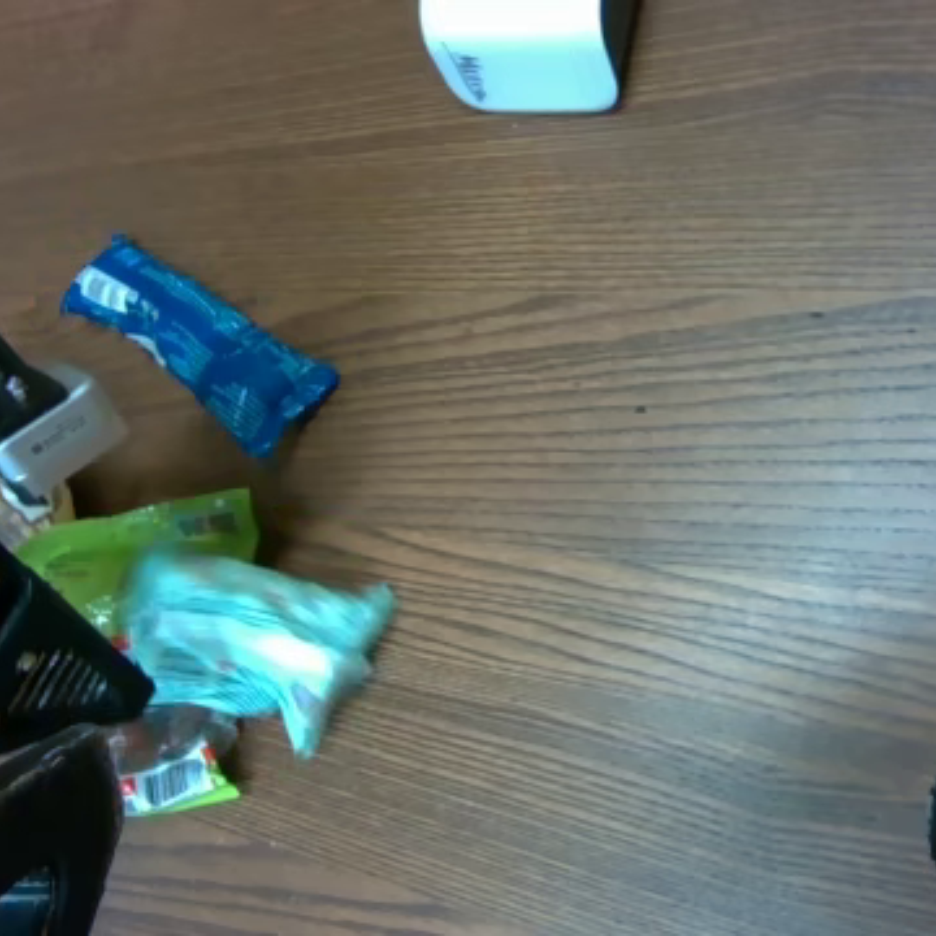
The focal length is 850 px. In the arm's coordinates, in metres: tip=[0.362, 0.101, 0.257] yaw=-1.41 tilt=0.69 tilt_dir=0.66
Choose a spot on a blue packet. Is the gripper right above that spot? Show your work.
Blue packet: pixel (258, 380)
Spot straight below the gripper: (769, 653)
Error right in the image ≈ -0.242 m
Error up in the image ≈ 0.129 m
Image right, in the arm's axes = (cos(yaw), sin(yaw)) = (cos(-1.41), sin(-1.41)) = (0.160, -0.987)
Image up, in the arm's axes = (-sin(yaw), cos(yaw)) = (0.987, 0.160)
Move = error right × image right + error up × image up = -0.242 × (0.160, -0.987) + 0.129 × (0.987, 0.160) = (0.089, 0.259) m
Goal = tip + move = (0.362, 0.101) + (0.089, 0.259) = (0.451, 0.360) m
Length of the move = √(0.089² + 0.259²) = 0.274 m
Lined up (within 0.02 m)? 0.274 ≥ 0.02, so no
